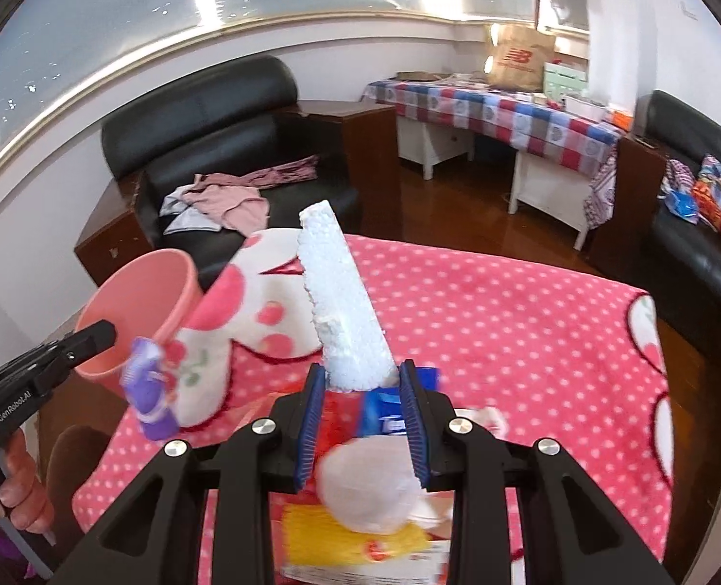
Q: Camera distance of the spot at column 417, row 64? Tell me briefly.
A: Close to 149.0 cm.
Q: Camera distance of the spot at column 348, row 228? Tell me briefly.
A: Close to 82.7 cm.
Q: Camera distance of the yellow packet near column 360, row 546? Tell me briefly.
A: Close to 11.7 cm.
